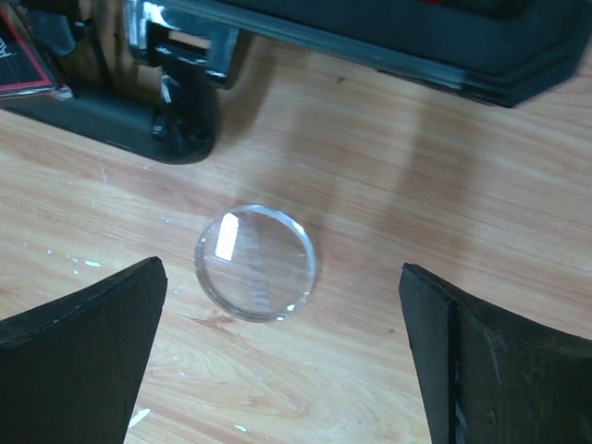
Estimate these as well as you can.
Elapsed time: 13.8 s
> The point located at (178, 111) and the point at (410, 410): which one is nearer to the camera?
I'd say the point located at (178, 111).
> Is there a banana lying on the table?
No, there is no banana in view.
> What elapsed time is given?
13.8 s
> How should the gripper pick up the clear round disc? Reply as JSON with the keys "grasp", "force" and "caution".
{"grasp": "close the fingers on opposite edges of the disc", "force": "gentle", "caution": "avoid scratching or smudging its clear face"}
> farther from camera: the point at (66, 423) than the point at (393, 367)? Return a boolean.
false
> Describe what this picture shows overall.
A clear round disc lies on a light wood-grain surface, between the two dark fingers of a gripper. Dark, smooth-looking equipment runs across the top of the view. Small pale specks and bits of debris are scattered over the surface.
